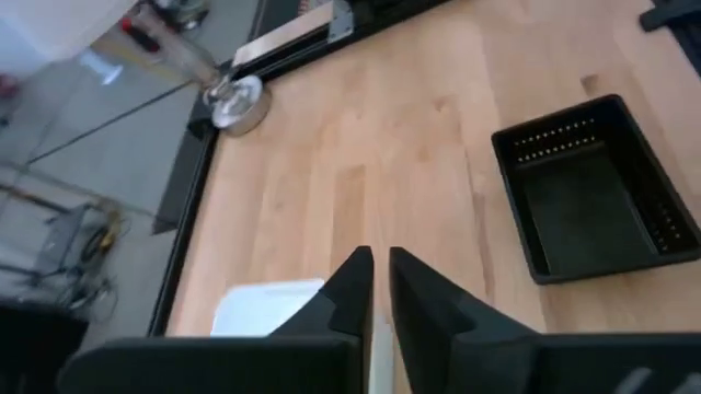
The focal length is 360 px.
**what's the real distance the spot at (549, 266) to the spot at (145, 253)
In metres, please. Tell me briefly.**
2.197 m or so.

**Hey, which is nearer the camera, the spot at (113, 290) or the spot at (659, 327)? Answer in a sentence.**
The spot at (659, 327) is in front.

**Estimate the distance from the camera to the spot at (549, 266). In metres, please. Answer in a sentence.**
I'd estimate 0.333 m.

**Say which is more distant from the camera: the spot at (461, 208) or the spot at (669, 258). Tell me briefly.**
The spot at (461, 208), I'd say.

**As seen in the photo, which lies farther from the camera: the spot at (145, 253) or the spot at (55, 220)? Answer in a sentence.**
I think the spot at (55, 220).

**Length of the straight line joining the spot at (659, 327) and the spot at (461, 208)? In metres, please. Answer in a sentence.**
I'd say 0.199 m.

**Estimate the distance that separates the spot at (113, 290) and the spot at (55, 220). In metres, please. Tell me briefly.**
~1.041 m

